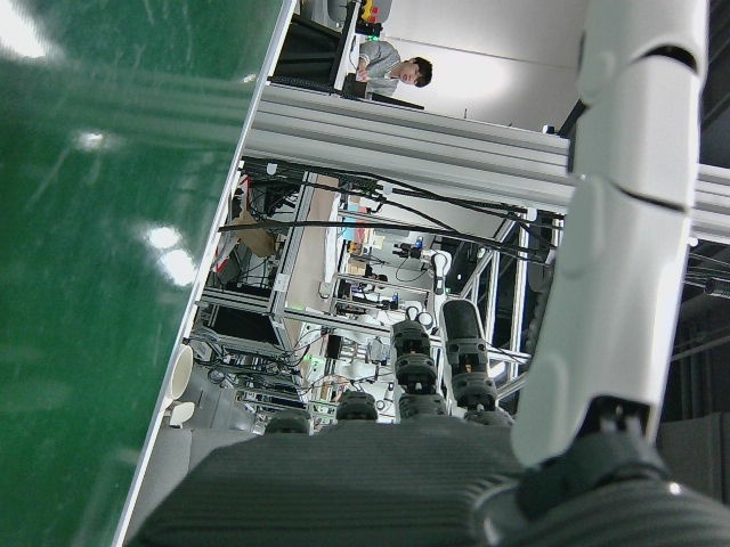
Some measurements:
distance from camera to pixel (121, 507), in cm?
22.3cm

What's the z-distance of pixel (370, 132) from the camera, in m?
0.461m

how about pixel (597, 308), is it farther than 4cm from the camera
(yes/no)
yes

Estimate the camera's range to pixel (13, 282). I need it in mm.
116mm

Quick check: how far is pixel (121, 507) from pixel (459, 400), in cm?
14.9cm

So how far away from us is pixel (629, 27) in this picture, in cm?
7.2cm

